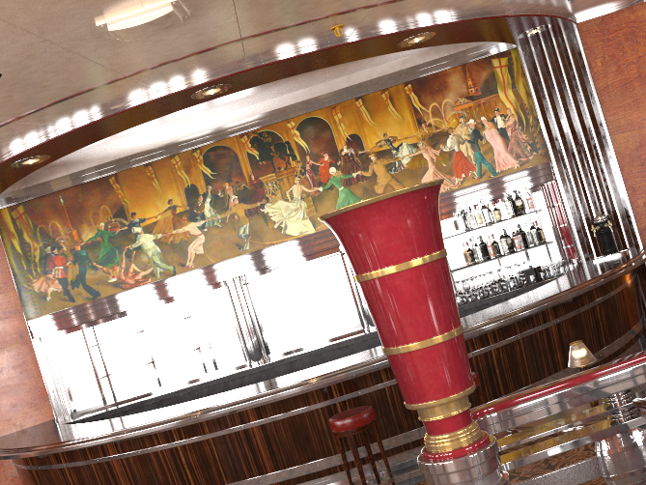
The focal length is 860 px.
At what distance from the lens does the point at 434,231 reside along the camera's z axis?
2.44 meters

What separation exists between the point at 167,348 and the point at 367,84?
383 cm

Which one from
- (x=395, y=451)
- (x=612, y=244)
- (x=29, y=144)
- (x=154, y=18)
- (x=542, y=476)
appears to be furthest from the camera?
(x=612, y=244)

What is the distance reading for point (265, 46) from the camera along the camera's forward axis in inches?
262

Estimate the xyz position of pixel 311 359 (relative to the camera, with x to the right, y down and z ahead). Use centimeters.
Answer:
(-13, 131, 951)

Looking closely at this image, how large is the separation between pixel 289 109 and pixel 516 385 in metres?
4.21

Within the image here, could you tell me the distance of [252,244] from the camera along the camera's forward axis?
32.1ft

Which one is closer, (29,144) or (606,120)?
(29,144)

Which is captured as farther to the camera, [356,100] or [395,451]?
[356,100]

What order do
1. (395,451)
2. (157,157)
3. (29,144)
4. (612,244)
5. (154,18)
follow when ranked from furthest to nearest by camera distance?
1. (157,157)
2. (612,244)
3. (29,144)
4. (395,451)
5. (154,18)

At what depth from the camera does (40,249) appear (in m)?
9.92

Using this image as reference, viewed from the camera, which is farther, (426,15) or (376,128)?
(376,128)

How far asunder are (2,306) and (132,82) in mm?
4414

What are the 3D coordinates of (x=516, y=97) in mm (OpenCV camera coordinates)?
(2166, -1628, 9643)

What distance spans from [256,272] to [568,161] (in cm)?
373

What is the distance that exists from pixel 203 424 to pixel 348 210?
4904mm

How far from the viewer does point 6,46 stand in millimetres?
4971

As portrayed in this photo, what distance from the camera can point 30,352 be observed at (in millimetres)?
9839

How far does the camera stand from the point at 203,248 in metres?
9.82

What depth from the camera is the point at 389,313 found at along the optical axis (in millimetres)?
2433

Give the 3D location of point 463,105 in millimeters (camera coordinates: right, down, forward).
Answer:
(1576, -1536, 9675)

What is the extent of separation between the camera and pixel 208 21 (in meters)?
5.63

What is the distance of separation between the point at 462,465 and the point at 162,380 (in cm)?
803
